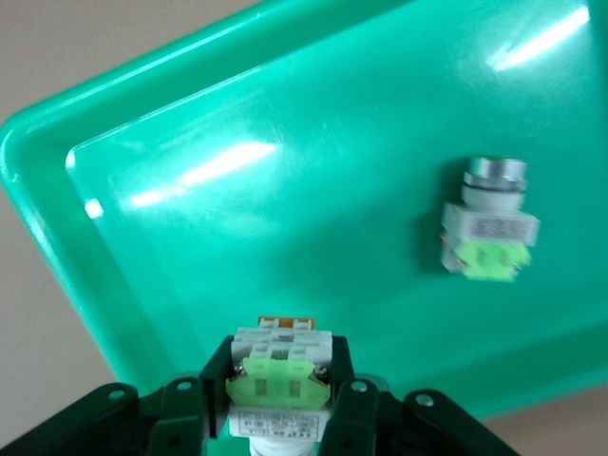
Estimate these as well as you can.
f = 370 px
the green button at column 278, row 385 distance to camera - 12 centimeters
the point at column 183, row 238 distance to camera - 22 centimeters
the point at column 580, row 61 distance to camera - 19 centimeters
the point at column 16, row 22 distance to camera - 19 centimeters
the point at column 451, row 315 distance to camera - 23 centimeters
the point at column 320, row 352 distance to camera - 13 centimeters
